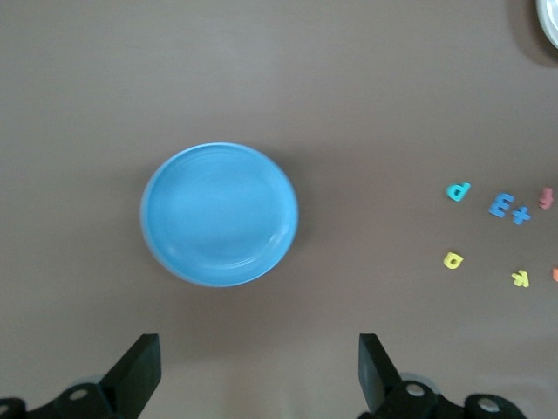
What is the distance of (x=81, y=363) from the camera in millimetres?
497

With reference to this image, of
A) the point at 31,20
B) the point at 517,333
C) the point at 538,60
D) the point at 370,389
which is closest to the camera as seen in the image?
the point at 370,389

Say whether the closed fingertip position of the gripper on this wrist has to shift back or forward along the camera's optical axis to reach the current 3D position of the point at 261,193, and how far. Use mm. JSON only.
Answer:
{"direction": "forward", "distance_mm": 292}

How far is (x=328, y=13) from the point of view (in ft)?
1.340

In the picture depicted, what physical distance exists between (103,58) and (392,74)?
0.356m

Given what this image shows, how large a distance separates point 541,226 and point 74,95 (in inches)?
27.94

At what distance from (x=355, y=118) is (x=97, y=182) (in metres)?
0.345

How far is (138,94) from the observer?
1.323 feet

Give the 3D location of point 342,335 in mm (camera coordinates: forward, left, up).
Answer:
(553, -99, -201)

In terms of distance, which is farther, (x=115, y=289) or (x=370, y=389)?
(x=115, y=289)

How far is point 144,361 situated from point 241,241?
0.340 metres

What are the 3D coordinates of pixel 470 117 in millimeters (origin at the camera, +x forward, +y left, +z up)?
(476, -268, 136)

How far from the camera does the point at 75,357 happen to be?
1.615 feet

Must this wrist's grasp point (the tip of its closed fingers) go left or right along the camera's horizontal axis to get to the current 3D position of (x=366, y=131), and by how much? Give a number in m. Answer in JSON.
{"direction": "right", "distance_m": 0.126}

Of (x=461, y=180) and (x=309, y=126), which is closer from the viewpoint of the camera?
(x=309, y=126)

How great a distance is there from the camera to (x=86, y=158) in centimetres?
41.5

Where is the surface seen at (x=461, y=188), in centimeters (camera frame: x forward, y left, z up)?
(50.3, -27.0, 3.6)

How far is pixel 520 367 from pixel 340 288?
1.381 feet

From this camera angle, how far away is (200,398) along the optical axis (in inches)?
21.59

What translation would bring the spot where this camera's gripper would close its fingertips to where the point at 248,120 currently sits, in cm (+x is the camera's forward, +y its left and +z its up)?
(26.7, 3.3, 18.1)

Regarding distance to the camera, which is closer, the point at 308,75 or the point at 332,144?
the point at 308,75

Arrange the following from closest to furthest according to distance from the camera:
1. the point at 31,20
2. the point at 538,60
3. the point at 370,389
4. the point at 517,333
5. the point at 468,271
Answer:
the point at 370,389 → the point at 31,20 → the point at 538,60 → the point at 468,271 → the point at 517,333

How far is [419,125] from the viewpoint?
468mm

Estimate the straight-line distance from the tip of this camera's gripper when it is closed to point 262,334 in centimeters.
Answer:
38.8

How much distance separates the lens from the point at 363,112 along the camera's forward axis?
45.1 centimetres

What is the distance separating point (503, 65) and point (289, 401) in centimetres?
61.5

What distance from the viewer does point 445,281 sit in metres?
0.554
